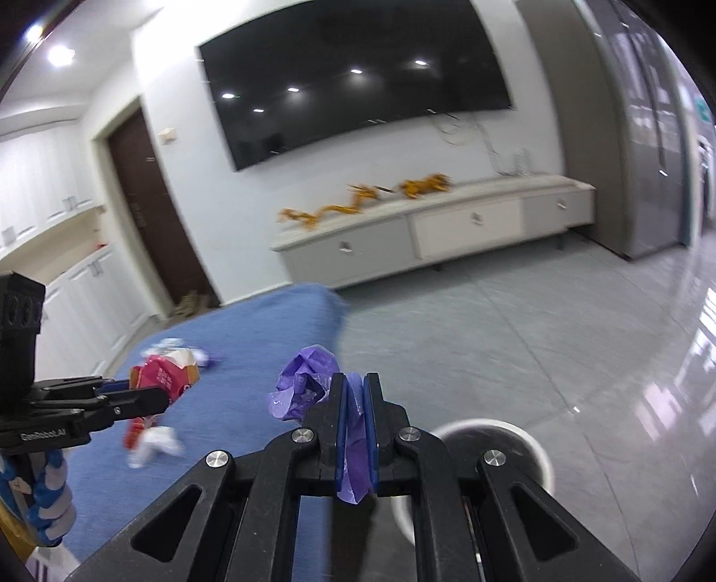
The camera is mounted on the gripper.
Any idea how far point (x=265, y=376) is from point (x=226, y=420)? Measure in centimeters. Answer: About 8.1 cm apart.
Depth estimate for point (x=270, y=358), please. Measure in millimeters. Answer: About 379 mm.
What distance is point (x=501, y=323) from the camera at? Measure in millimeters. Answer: Roughly 955 mm from the viewpoint.
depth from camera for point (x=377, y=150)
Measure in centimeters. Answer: Somewhere near 124.8 cm.
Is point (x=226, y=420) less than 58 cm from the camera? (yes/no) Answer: Yes
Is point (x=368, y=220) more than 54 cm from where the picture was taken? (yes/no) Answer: Yes
